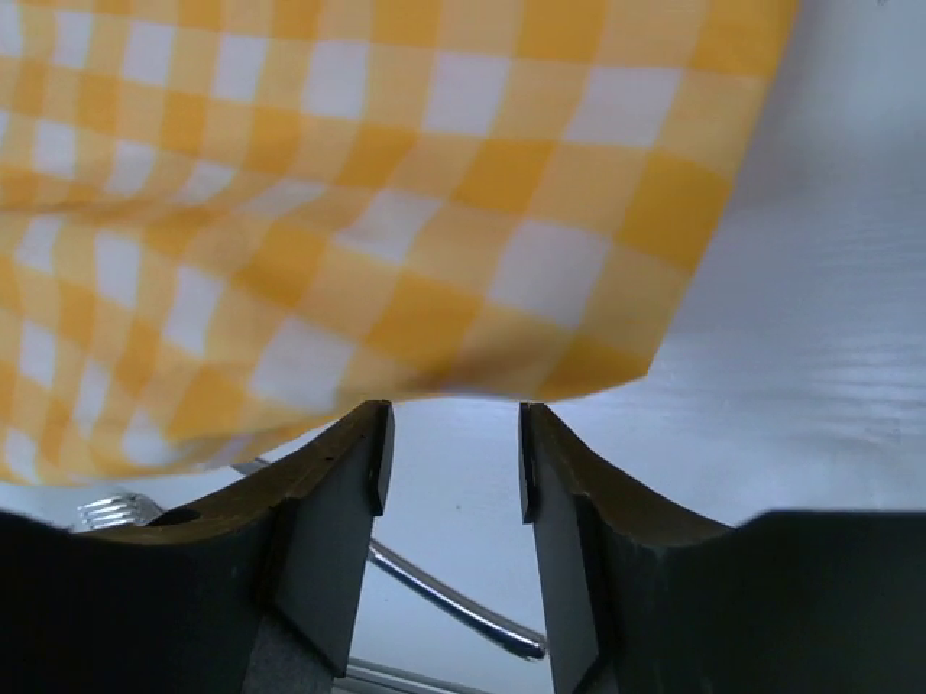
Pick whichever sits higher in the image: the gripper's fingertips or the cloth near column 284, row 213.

the cloth near column 284, row 213

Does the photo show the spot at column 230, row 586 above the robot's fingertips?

nope

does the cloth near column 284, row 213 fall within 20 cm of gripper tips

yep

